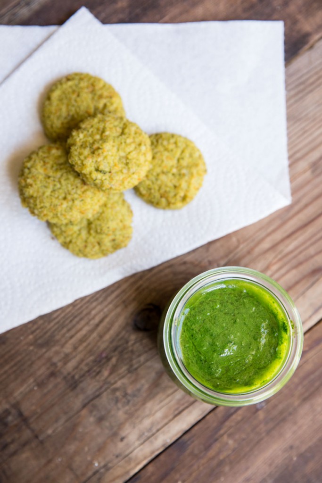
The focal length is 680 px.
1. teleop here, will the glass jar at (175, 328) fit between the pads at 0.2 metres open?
yes
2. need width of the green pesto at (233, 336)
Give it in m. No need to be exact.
0.06
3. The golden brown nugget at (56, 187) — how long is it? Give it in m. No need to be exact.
0.05
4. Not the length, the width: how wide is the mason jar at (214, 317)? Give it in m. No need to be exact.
0.08
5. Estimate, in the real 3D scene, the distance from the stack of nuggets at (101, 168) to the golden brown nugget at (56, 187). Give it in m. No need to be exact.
0.03
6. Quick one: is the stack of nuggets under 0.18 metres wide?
yes
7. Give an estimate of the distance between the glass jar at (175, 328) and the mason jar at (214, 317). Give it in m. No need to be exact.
0.02
